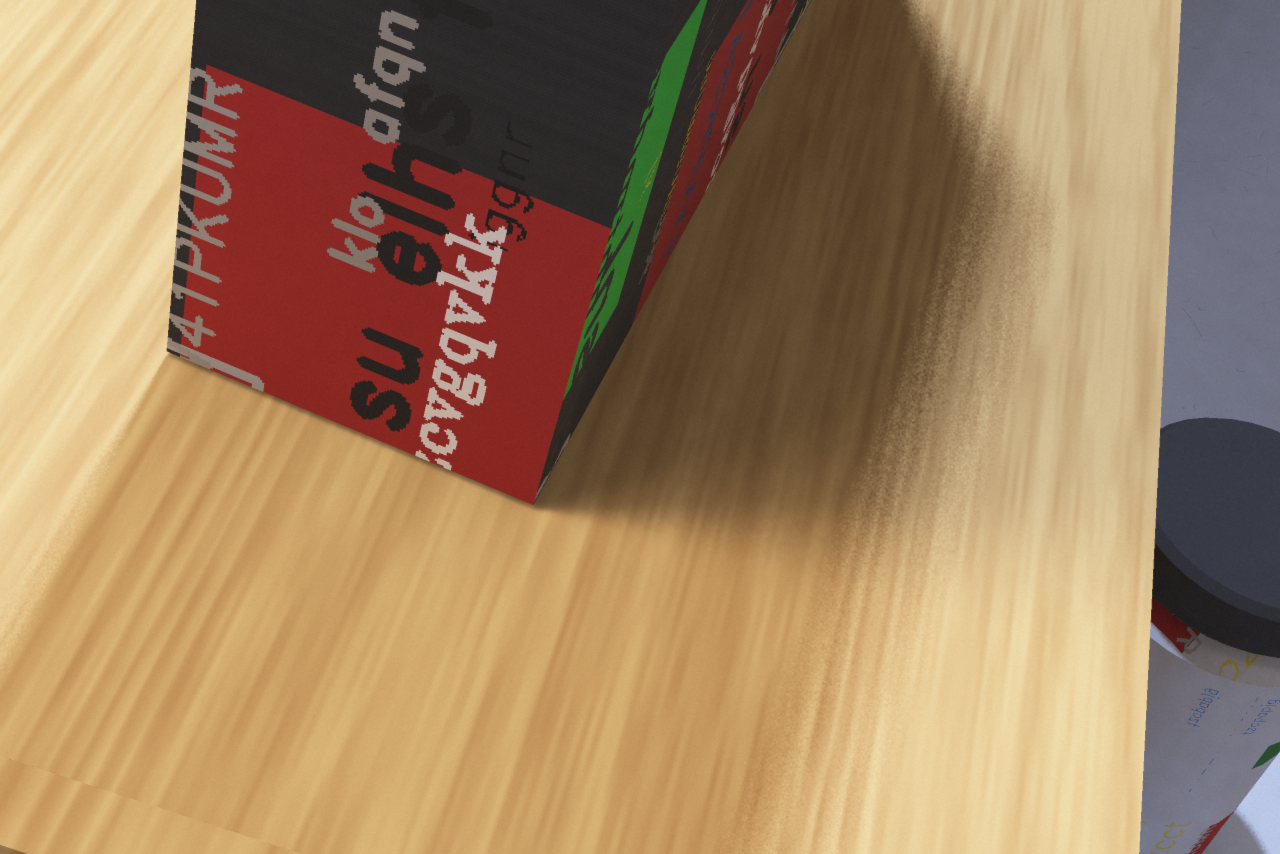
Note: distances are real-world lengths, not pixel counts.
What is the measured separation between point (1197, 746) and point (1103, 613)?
0.608 feet

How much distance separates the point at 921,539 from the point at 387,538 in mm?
75

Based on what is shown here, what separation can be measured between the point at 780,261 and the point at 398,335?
0.268ft

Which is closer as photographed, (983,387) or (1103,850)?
(1103,850)

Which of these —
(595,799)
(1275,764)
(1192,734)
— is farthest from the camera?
(1275,764)

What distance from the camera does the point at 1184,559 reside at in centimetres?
43.0

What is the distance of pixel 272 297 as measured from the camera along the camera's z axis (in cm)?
26.3

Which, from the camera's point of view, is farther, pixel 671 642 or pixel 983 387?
pixel 983 387

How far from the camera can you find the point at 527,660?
255 mm

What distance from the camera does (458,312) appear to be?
254 mm

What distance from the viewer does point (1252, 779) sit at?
472 mm

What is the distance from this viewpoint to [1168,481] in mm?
446

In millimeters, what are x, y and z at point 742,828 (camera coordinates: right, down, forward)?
(12, 48, 245)

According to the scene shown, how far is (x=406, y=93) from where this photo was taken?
23.5cm

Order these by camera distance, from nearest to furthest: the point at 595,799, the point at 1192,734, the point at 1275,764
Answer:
the point at 595,799 → the point at 1192,734 → the point at 1275,764

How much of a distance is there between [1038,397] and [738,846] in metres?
0.101

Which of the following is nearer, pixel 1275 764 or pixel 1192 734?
pixel 1192 734

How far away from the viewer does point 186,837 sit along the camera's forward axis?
227 millimetres

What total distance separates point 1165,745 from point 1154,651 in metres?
0.027

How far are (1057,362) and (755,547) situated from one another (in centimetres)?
7.0

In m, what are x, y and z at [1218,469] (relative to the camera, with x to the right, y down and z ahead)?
(0.128, 0.009, 0.452)

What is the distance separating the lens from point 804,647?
26.7 centimetres

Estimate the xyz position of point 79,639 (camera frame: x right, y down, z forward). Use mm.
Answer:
(-67, 25, 242)
